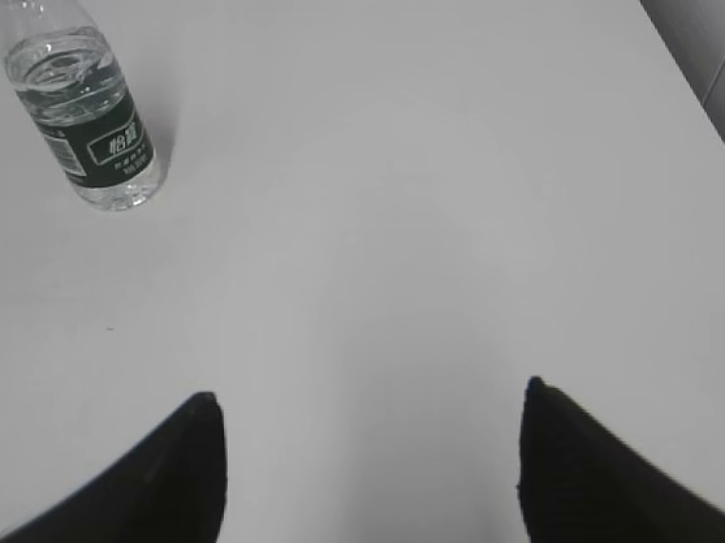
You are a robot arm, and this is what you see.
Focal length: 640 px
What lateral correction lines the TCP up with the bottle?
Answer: 16.7 centimeters to the left
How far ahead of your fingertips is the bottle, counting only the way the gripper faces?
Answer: 28.5 centimeters
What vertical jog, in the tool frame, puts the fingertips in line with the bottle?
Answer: 3.3 centimeters up
